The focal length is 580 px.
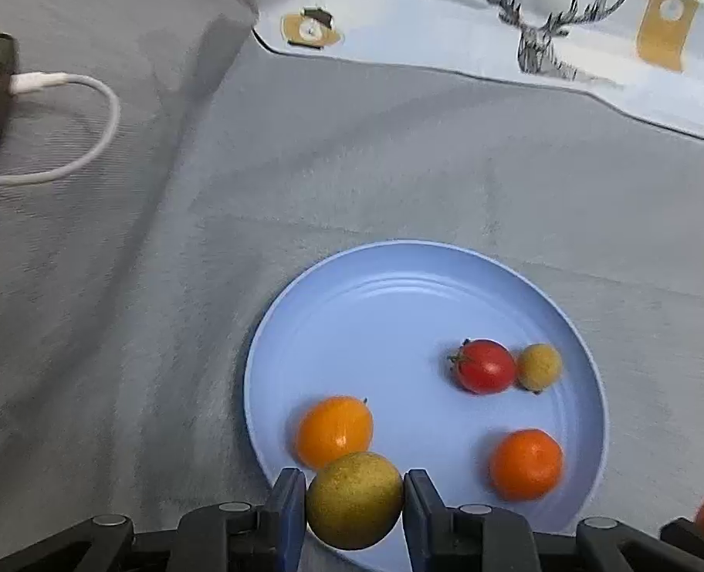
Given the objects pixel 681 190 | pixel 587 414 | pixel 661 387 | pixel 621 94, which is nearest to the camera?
pixel 587 414

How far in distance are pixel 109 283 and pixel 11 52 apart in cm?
12.1

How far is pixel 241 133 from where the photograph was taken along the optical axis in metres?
0.406

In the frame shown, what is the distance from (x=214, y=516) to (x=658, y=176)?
47.7cm

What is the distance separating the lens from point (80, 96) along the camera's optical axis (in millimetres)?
218

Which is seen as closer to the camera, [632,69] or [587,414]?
[587,414]

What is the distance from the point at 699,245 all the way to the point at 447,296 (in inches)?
9.52

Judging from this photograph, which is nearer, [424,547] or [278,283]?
[424,547]

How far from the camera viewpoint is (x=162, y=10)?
0.293 metres

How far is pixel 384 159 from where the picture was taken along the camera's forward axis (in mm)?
408

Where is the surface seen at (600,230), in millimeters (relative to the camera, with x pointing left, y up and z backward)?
(-184, 44, -399)

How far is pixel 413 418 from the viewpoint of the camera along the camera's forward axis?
0.290 metres

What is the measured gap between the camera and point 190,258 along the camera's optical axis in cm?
33.8

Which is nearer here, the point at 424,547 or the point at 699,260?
the point at 424,547

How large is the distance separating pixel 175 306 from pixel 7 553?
0.574ft

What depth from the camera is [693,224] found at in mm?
419

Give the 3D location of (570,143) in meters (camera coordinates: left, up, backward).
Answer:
(-0.183, 0.124, -0.451)

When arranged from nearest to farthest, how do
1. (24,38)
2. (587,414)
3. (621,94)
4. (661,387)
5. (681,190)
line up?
(24,38)
(587,414)
(661,387)
(681,190)
(621,94)

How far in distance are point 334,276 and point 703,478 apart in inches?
10.07

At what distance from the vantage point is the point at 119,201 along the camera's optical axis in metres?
0.259

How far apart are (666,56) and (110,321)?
2.013 feet

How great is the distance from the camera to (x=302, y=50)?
1.589 ft

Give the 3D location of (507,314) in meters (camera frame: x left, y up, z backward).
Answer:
(-0.091, -0.016, -0.328)
